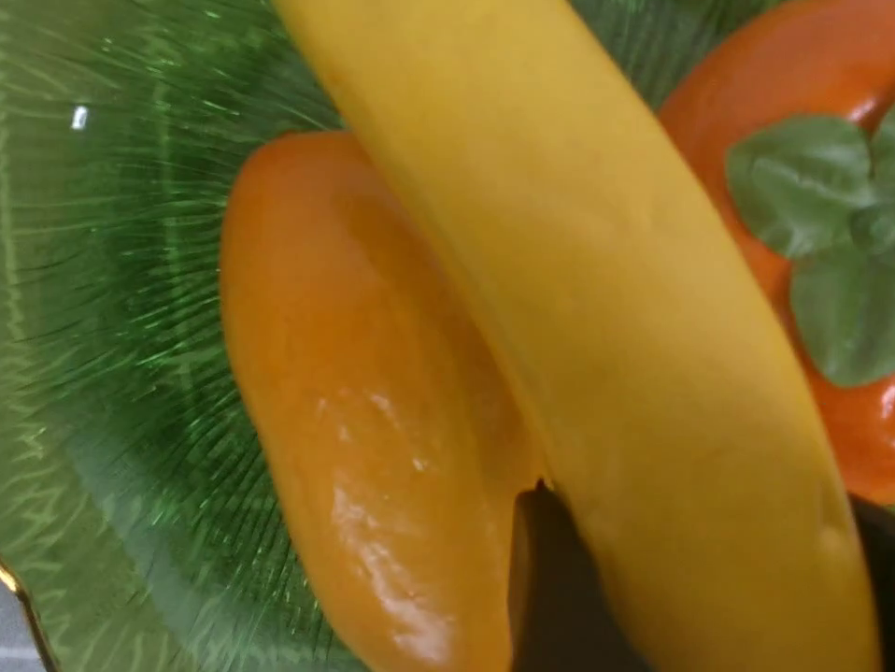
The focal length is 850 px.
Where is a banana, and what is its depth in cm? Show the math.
Location: (575, 278)
Edges: (505, 376), (736, 248)
Size in the image = √((736 - 505)² + (376 - 248)²) = 264 px
True size ≈ 2.8 cm
Depth = focal length · true size / size in the image = 850 · 2.8 / 264 = 9.0 cm
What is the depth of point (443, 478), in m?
0.143
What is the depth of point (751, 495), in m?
0.084
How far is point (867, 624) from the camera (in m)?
0.087
